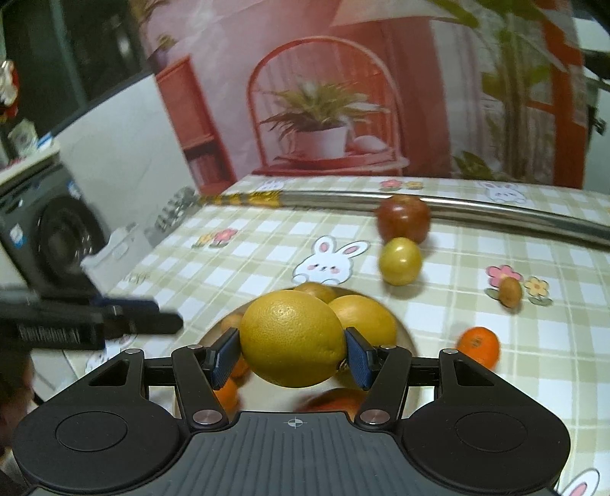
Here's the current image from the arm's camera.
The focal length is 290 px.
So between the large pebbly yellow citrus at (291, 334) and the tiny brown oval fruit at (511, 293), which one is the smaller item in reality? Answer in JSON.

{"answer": "tiny brown oval fruit"}

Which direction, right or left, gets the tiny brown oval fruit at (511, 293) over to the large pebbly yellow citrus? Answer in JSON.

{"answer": "left"}

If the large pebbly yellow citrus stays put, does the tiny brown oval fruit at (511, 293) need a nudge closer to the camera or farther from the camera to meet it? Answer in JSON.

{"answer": "closer"}

